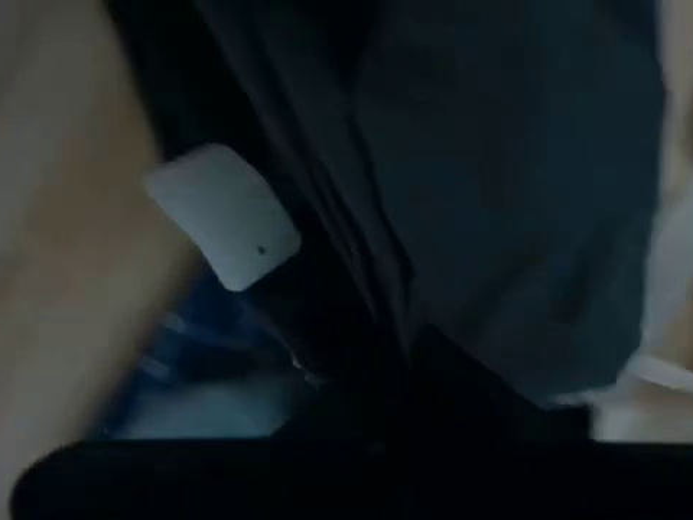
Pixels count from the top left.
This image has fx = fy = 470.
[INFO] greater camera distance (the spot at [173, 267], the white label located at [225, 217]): The spot at [173, 267]
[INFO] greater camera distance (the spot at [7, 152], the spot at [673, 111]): The spot at [673, 111]
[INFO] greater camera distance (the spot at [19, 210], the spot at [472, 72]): The spot at [472, 72]
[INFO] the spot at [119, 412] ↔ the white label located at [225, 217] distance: 4.0 inches
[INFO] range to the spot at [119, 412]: 8.1 inches
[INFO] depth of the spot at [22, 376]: 7.7 inches
